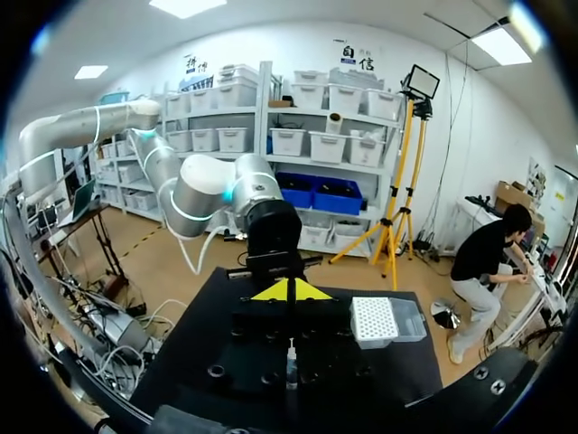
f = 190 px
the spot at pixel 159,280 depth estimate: 53 in.
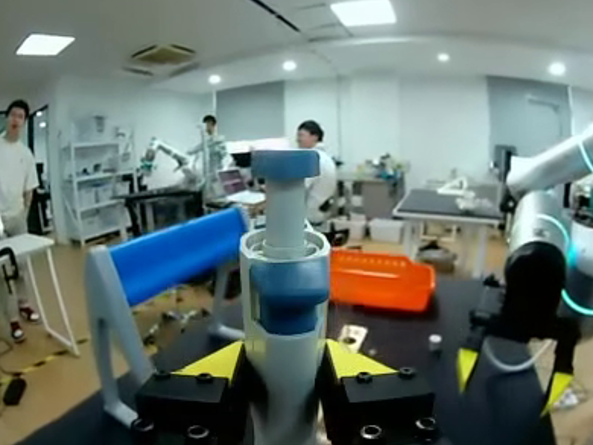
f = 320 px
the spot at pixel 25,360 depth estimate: 53 in.
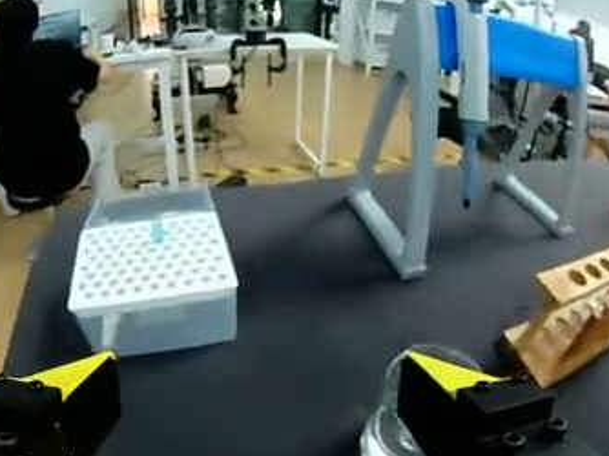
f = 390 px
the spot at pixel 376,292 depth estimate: 15 in.
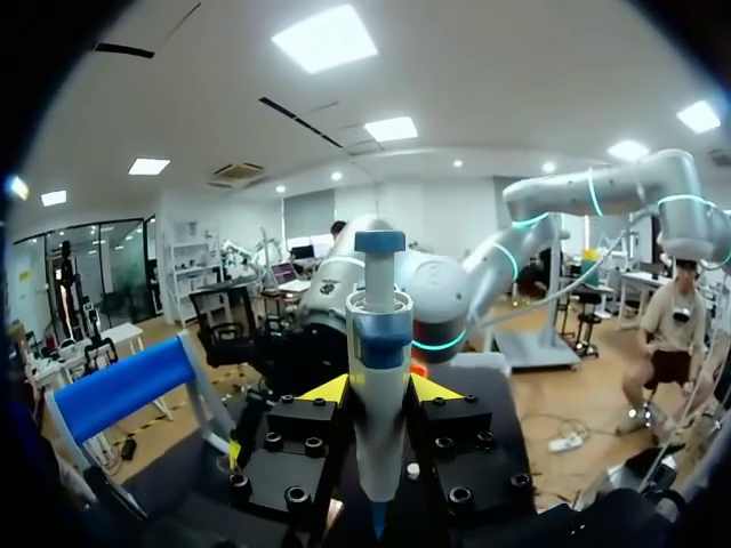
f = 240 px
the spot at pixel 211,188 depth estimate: 160 in.
